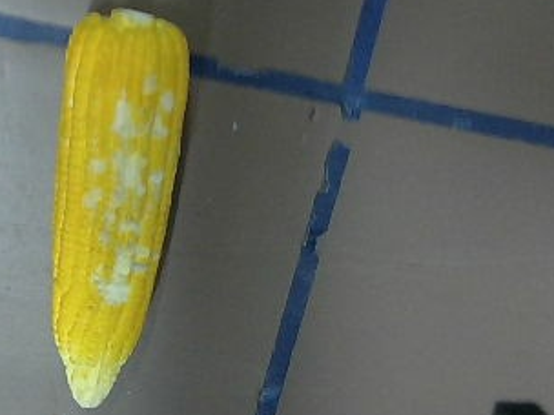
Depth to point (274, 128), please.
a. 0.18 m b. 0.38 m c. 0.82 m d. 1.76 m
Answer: b
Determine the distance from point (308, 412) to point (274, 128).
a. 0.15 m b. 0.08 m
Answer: a
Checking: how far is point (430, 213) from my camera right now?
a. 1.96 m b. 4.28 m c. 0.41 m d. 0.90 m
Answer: c
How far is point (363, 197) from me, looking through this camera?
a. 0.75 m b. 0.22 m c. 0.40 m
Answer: c
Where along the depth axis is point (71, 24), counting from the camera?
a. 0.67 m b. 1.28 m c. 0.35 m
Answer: c
